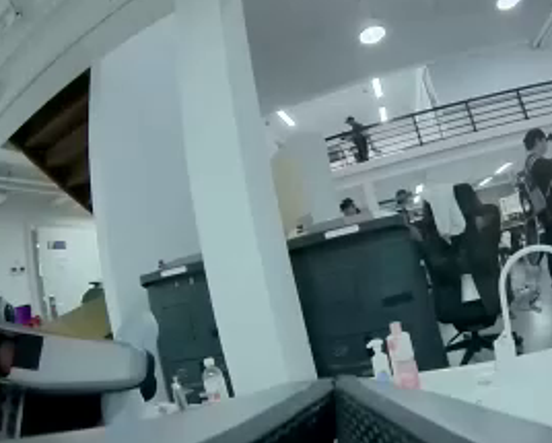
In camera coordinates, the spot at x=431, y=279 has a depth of 1.68 m.
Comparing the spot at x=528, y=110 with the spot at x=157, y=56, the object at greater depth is the spot at x=528, y=110.
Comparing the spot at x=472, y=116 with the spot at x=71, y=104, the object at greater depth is the spot at x=472, y=116.
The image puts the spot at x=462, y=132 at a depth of 5.51 m.
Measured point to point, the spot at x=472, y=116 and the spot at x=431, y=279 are 5.47 m apart.
